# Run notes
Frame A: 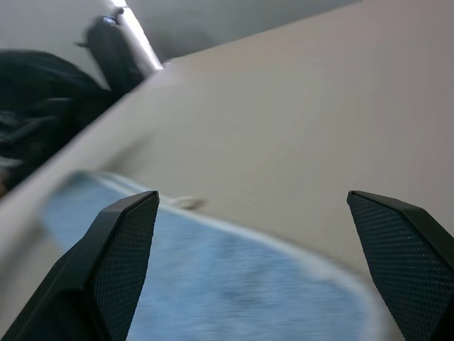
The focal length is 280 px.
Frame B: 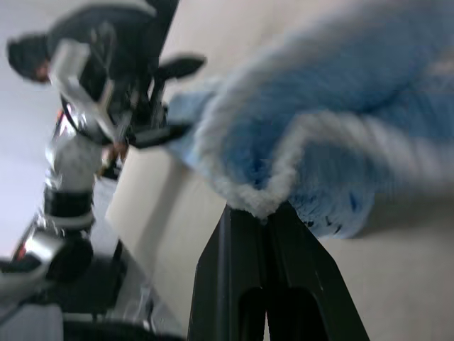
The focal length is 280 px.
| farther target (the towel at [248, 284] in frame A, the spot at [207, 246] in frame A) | spot at [207, 246] in frame A |
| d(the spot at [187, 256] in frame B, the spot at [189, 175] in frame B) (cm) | 10.0 |
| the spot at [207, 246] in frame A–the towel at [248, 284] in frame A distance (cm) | 5.0 |
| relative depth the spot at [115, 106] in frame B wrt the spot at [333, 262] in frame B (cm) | 22.2 |
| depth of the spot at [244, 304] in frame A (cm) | 17.1 |
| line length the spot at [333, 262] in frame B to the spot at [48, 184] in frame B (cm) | 36.5 |
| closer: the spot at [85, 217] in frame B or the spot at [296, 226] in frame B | spot at [296, 226] in frame B |
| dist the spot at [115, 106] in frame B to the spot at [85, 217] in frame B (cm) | 16.4 |
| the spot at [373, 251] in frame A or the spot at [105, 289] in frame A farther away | spot at [373, 251] in frame A |
